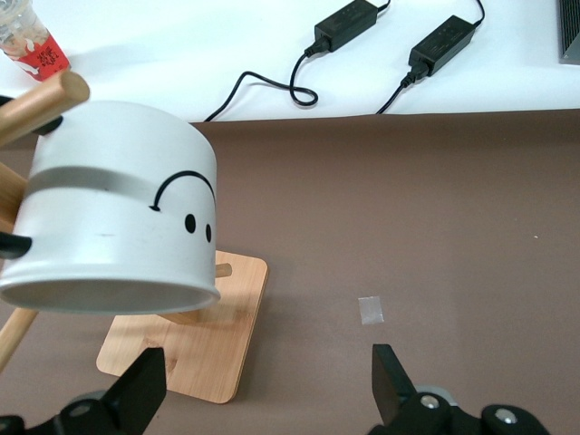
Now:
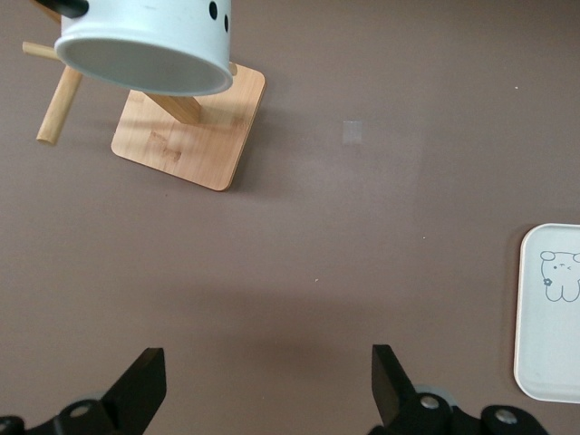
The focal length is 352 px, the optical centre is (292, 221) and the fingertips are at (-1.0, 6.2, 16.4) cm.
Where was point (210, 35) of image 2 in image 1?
[187, 251]
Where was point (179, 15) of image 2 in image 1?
[145, 238]
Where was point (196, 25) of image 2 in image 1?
[167, 245]
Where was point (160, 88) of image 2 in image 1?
[137, 309]
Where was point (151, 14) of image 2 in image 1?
[109, 241]
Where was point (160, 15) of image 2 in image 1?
[121, 242]
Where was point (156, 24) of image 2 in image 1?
[115, 253]
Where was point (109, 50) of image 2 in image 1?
[60, 287]
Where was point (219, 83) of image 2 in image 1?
[205, 298]
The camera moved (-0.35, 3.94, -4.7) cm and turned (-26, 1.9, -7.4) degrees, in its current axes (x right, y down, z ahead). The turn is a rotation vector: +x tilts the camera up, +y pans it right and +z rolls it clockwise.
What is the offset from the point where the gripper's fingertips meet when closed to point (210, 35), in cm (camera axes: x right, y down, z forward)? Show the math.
Match in image 1: (187, 251)
Lens distortion: small
Corrected for the turn = (187, 251) rotated by (26, -1.9, 7.4) degrees = (173, 68)
Disparity in x = 173 - 210 = -37 px
Pixels from centre = 173 - 292 = -119 px
Depth = (focal length * move right - pixels from centre * move ahead) / disparity = (352 * (-0.35) - (-119) * (-4.7)) / (-37) = (-123.2 - 559.3) / (-37) = -682.5 / (-37) = 18.4 cm
Right of the camera = (x - centre x) * depth / focal length = (210 - 292) * 18.4 / 352 = -4.3 cm
Down from the camera = (y - centre y) * depth / focal length = (35 - 221) * 18.4 / 352 = -9.7 cm
From the fingertips = (right, down, depth) - fingertips = (-4.3, -9.7, 18.4) - (-1.0, 6.2, 16.4) = (-3.3, -15.9, 2.0) cm
Between the fingers? no
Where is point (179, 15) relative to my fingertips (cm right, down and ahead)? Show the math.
Match in image 1: (145, 238)
Lens distortion: small
Corrected for the turn = (145, 238) rotated by (26, -1.9, 7.4) degrees = (125, 46)
Disparity in x = 125 - 179 = -54 px
Pixels from centre = 125 - 292 = -167 px
Depth = (focal length * move right - pixels from centre * move ahead) / disparity = (352 * (-0.35) - (-167) * (-4.7)) / (-54) = (-123.2 - 784.9) / (-54) = -908.1 / (-54) = 16.8 cm
Right of the camera = (x - centre x) * depth / focal length = (179 - 292) * 16.8 / 352 = -5.4 cm
Down from the camera = (y - centre y) * depth / focal length = (15 - 221) * 16.8 / 352 = -9.8 cm
From the fingertips = (right, down, depth) - fingertips = (-5.4, -9.8, 16.8) - (-1.0, 6.2, 16.4) = (-4.4, -16.0, 0.4) cm
Between the fingers? no
